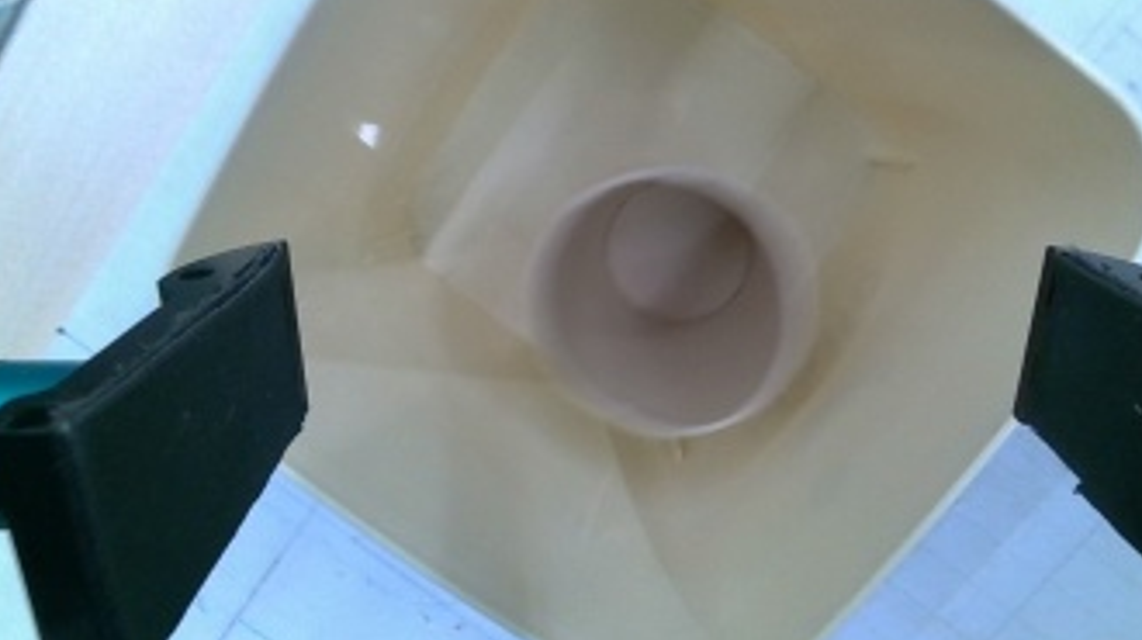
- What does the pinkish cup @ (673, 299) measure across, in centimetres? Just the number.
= 10.5
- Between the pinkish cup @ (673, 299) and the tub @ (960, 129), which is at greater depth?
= pinkish cup
